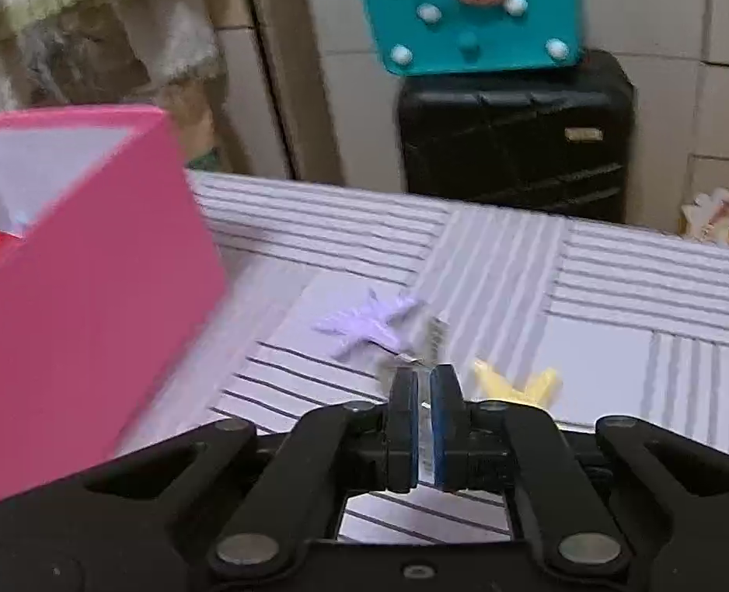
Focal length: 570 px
For pixel (437, 305) versus pixel (327, 102), the deeper object is pixel (327, 102).
Of the yellow starfish at (539, 389) and pixel (215, 370), the one sitting further away is pixel (215, 370).
How much farther the purple starfish at (367, 324) is than pixel (695, 367) from the camera: 52 mm.
From the viewpoint of this photo, pixel (150, 311) is 259 mm away.
